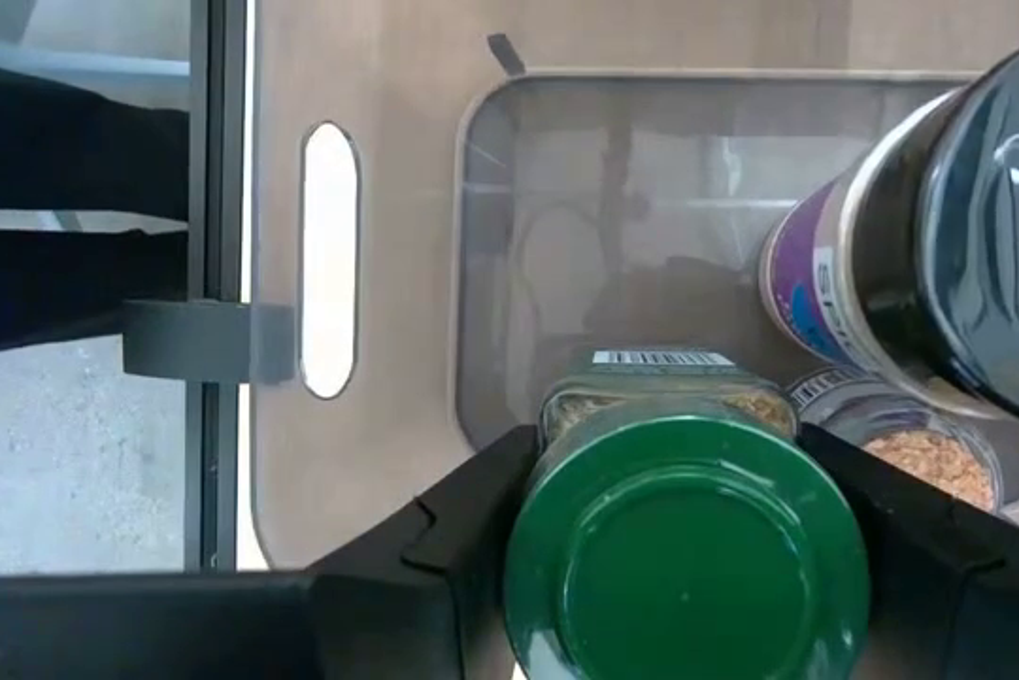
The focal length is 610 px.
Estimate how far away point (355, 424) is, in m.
0.197
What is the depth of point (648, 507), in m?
0.067
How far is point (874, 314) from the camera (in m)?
0.079
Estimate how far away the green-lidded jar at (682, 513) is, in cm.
6.9
